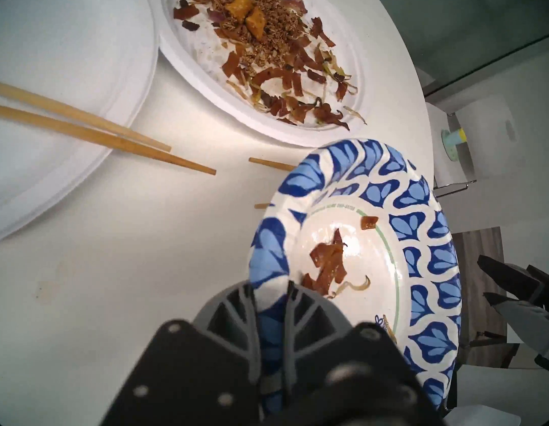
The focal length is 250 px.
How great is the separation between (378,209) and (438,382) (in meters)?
0.134

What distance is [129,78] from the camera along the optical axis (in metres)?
0.138

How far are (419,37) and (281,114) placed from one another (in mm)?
1330

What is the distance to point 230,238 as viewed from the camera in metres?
0.175

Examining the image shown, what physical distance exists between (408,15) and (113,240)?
1.344 metres

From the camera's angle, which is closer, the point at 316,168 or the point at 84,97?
the point at 316,168

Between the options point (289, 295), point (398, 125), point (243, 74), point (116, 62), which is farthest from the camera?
point (398, 125)

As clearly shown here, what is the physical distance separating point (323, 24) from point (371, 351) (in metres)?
0.358

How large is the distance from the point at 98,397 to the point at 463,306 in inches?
105.30

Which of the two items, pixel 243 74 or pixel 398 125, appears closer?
pixel 243 74

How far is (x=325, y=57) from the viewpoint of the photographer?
27.6cm

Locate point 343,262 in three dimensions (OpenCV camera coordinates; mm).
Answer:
(47, 33, 164)

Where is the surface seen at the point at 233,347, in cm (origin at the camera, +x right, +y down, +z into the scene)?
(-1.2, 3.9, 6.9)

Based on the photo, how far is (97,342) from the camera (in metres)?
0.119

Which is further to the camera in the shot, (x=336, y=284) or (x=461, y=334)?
(x=461, y=334)

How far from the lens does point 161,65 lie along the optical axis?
0.170 m

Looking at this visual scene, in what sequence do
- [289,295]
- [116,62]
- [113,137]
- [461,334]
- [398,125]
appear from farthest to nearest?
[461,334] > [398,125] > [116,62] > [113,137] > [289,295]

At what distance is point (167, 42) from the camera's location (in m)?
0.155

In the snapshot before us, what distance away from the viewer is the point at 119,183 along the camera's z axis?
0.142 m

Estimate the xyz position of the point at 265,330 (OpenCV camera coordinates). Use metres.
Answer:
(-0.004, 0.049, 0.100)

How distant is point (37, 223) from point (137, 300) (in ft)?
0.234

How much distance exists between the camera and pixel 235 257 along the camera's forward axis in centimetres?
17.4

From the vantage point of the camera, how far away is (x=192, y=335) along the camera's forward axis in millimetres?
71
